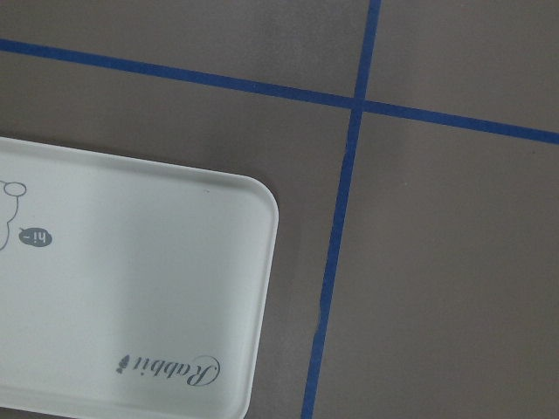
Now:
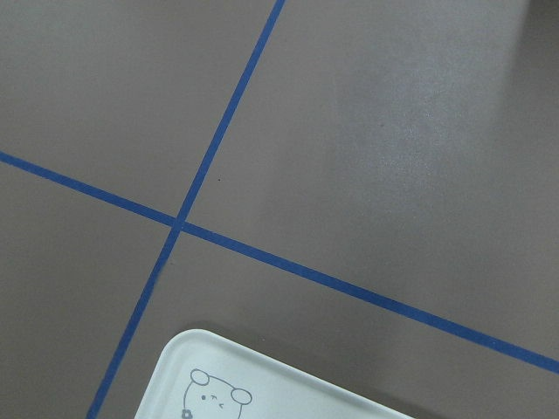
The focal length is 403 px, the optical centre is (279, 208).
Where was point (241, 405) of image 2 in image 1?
[17, 197]
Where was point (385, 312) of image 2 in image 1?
[146, 76]
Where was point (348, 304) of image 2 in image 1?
[107, 76]
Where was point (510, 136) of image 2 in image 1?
out of view
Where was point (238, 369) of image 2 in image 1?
[5, 164]
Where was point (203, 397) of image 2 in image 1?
out of view
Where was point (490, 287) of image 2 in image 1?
[245, 32]
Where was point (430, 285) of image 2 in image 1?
[187, 41]
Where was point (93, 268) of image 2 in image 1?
out of view
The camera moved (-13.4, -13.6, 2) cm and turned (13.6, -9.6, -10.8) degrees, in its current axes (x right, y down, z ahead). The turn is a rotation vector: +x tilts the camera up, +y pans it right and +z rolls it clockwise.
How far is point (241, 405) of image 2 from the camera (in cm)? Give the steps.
Same point in image 1: (17, 197)
Lens distortion: small
With the camera's turn undone = (17, 197) rotated by (-13.6, 9.6, 10.8) degrees = (100, 251)
Shift in y = 251 - 405 = -154 px
Pixels from centre = 251 - 208 = 43 px
Depth = (focal length * move down - pixels from centre * move ahead) / shift = (403 * (-13.6) - 43 * 2) / (-154) = (-5480.8 - 86) / (-154) = -5566.8 / (-154) = 36.1 cm
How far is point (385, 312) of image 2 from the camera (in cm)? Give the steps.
Same point in image 1: (146, 76)
Lens distortion: small
With the camera's turn undone = (146, 76) rotated by (-13.6, 9.6, 10.8) degrees = (238, 164)
Shift in y = 164 - 312 = -148 px
Pixels from centre = 164 - 208 = -44 px
Depth = (focal length * move down - pixels from centre * move ahead) / shift = (403 * (-13.6) - (-44) * 2) / (-148) = (-5480.8 - (-88)) / (-148) = -5392.8 / (-148) = 36.4 cm
